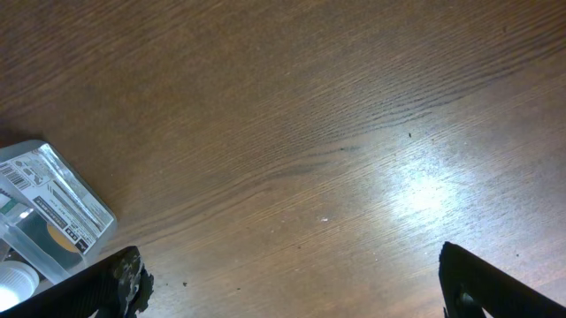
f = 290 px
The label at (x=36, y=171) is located 9.4 inches from the end effector's fingertips.
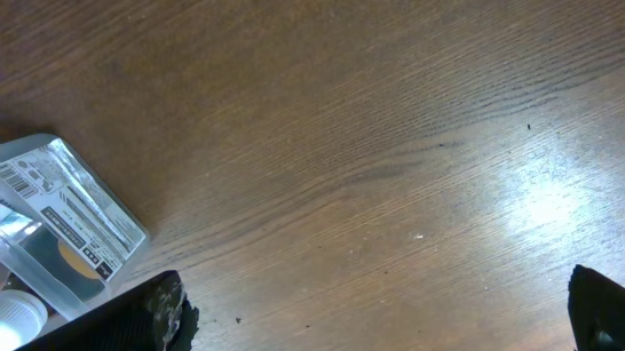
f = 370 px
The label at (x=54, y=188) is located 9.2 inches from the end effector's fingertips.
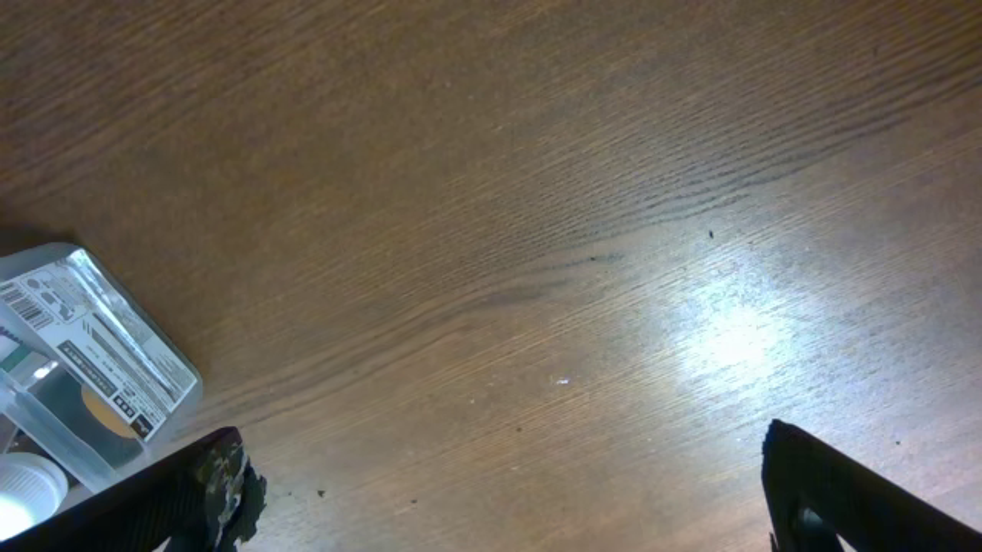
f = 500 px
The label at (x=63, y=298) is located 9.4 inches from the end effector's fingertips.
